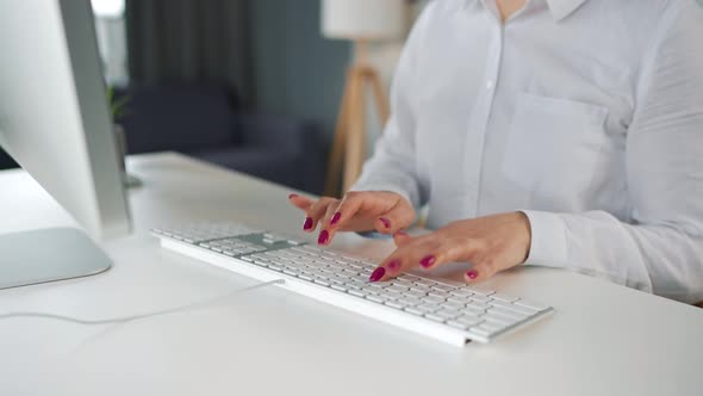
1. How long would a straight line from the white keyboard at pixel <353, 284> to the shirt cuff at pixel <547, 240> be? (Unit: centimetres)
about 21.2 centimeters
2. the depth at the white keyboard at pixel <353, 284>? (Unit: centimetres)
about 101.4 centimeters
